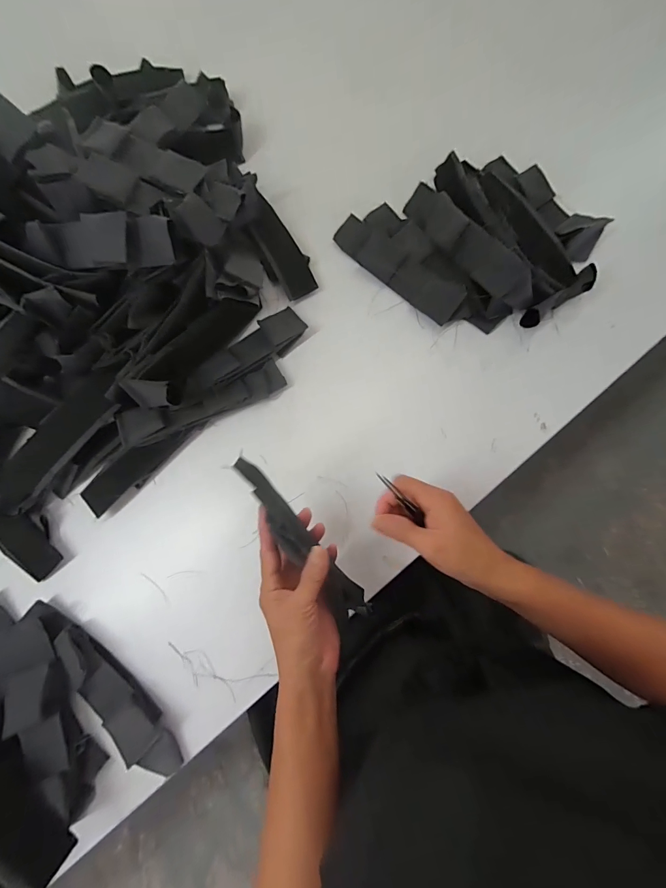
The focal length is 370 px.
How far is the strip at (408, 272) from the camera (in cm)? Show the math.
Edge pixels: (347, 218), (464, 310)
Physical span ≈ 19.2 cm
Apparent span = √((464 - 347)² + (310 - 218)²) = 149 px
Depth = focal length · physical span / apparent span = 370 · 19.2 / 149 = 47.7 cm
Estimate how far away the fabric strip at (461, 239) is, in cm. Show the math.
Edge pixels: (411, 196), (532, 300)
Physical span ≈ 20.1 cm
Apparent span = √((532 - 411)² + (300 - 196)²) = 160 px
Depth = focal length · physical span / apparent span = 370 · 20.1 / 160 = 46.5 cm
